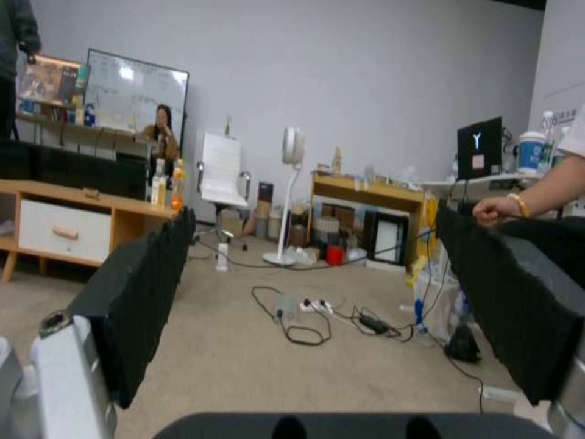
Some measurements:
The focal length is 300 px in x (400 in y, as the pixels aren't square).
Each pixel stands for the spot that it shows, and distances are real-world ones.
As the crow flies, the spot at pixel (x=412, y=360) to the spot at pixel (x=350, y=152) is 335 cm.
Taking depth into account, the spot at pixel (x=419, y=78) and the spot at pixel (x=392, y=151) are 93 cm apart.
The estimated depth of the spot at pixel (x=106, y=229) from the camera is 144 cm.
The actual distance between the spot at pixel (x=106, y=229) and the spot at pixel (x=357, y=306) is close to 157 cm.
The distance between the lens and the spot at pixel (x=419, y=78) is 456 cm.
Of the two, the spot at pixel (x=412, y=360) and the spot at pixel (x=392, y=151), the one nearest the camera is the spot at pixel (x=412, y=360).
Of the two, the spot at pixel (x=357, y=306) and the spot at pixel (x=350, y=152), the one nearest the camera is the spot at pixel (x=357, y=306).
